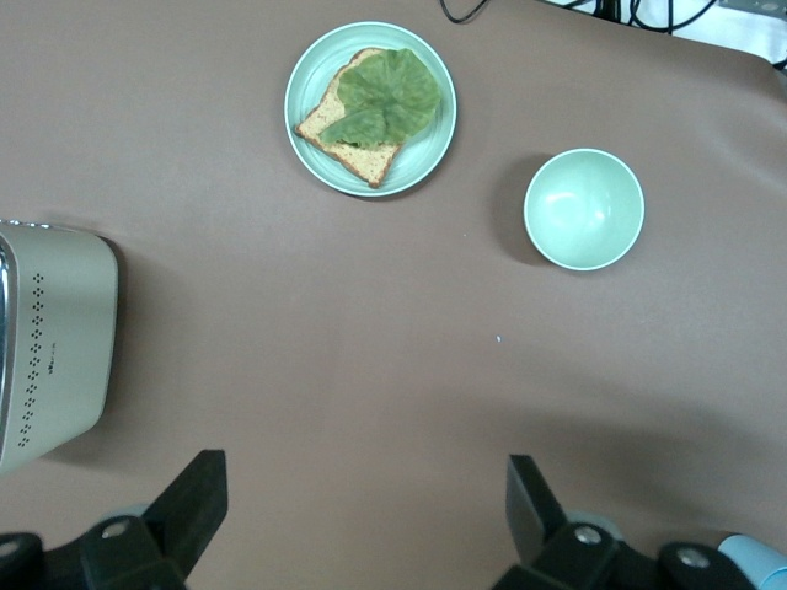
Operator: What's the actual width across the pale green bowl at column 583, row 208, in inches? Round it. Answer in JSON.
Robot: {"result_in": 5}
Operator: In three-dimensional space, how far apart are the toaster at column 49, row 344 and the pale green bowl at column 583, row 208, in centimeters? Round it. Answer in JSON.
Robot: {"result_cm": 60}
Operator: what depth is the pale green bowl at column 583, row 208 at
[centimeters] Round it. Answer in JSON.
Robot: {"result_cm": 57}
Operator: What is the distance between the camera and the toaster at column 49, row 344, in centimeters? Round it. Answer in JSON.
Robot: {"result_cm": 47}
